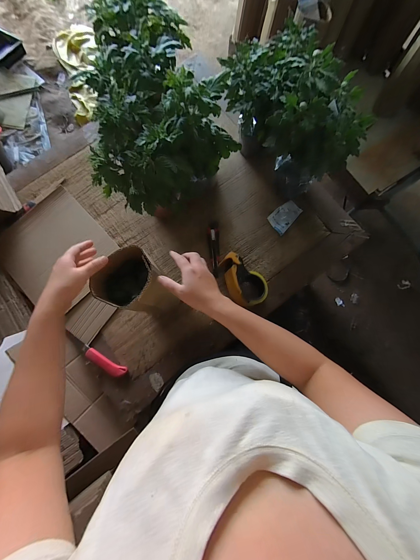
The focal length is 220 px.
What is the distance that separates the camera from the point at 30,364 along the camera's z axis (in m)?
0.285

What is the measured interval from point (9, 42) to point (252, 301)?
2390 millimetres

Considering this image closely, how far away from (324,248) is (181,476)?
75.8 centimetres

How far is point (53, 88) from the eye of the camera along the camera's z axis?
1541 millimetres

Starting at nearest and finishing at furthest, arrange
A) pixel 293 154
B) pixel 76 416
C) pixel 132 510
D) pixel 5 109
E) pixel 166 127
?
pixel 132 510 < pixel 166 127 < pixel 293 154 < pixel 76 416 < pixel 5 109

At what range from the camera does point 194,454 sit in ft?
0.607

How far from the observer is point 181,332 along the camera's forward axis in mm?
690

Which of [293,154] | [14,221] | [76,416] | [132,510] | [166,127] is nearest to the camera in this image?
[132,510]

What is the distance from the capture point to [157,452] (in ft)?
0.627

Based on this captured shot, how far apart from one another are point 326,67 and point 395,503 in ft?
2.391

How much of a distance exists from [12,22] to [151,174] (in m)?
2.291

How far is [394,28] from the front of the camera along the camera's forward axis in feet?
3.049

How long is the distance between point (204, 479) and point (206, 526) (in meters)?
0.025

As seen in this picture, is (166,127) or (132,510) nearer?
(132,510)

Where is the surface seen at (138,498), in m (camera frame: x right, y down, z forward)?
(-0.055, 0.168, 0.167)

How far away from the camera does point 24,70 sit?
4.955 feet

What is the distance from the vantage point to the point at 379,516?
140 mm

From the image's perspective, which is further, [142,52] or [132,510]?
[142,52]

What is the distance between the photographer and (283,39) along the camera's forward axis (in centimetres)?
51.6

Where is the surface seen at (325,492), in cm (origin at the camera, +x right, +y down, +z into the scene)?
(8.4, 15.3, 15.7)

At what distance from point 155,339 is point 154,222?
404mm

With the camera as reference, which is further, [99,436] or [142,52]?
[99,436]

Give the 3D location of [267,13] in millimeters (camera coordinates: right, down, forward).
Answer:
(219, -1011, 824)
